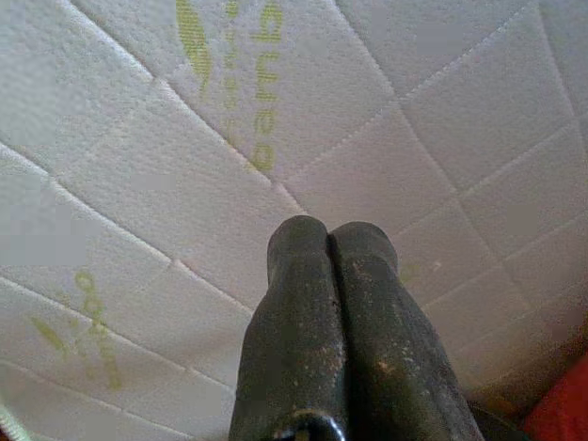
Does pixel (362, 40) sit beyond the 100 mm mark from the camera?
Yes.
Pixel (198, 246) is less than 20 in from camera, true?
Yes.
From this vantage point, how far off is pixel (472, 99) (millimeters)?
It's roughly 259 mm from the lens.
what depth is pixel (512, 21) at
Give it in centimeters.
Its depth is about 23.3 cm.
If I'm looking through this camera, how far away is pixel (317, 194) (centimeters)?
Approximately 28.9 cm.
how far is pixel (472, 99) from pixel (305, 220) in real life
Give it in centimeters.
I get 22.3 cm.
